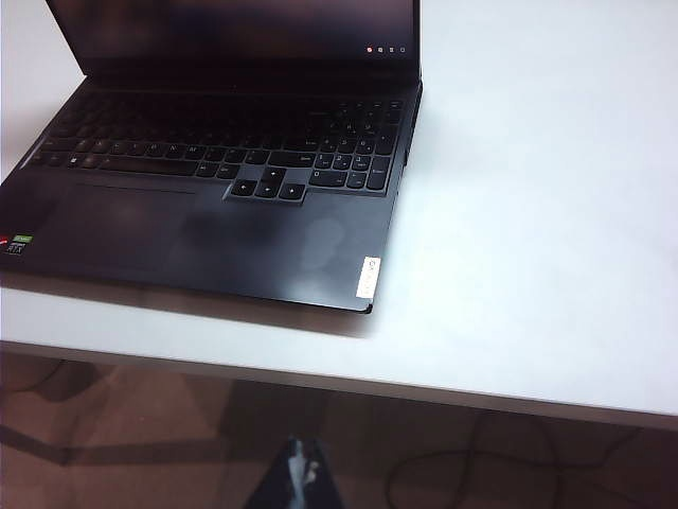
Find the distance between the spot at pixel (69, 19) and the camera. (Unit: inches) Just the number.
18.5
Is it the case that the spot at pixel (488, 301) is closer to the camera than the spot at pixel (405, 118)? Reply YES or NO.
YES
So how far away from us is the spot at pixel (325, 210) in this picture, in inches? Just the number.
14.3
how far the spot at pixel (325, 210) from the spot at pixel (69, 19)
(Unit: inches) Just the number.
13.3
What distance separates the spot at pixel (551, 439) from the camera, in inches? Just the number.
38.2
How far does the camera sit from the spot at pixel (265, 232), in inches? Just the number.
14.2
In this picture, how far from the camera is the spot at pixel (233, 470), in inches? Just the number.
39.9
